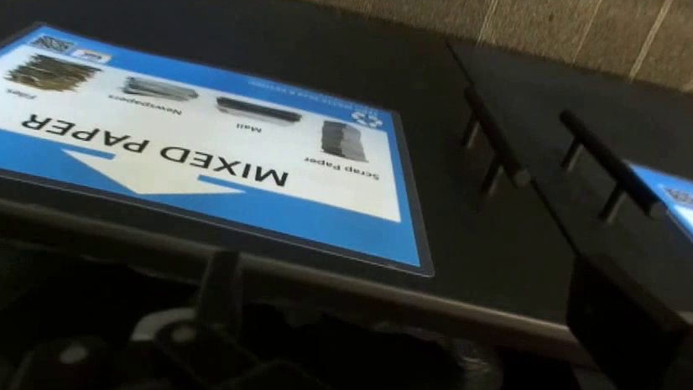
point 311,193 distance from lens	33.2 centimeters.
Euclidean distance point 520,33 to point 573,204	52.4 centimeters.
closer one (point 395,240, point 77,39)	Point 395,240.
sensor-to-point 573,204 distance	41.3 centimeters.
